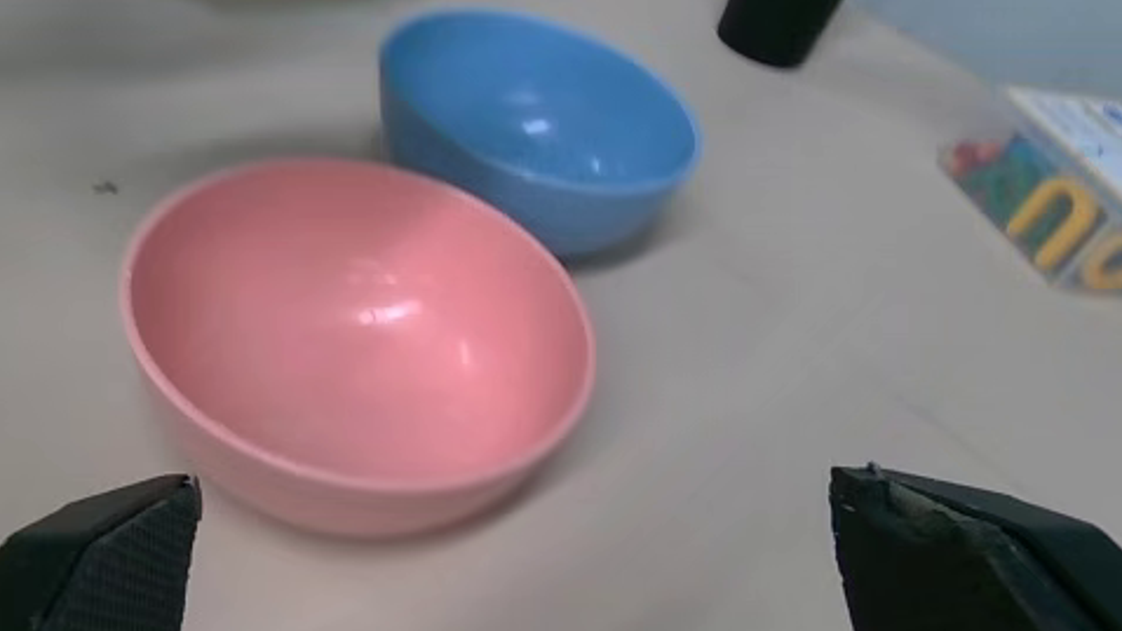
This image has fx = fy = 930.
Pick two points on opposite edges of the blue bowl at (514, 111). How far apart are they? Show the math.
Actual size ≈ 13.0 cm
Edge pixels: (388, 38), (669, 200)
Size in the image = √((669 - 388)² + (200 - 38)²) = 324 px
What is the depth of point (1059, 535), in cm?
7.2
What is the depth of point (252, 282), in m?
0.30
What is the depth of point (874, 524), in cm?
8.9
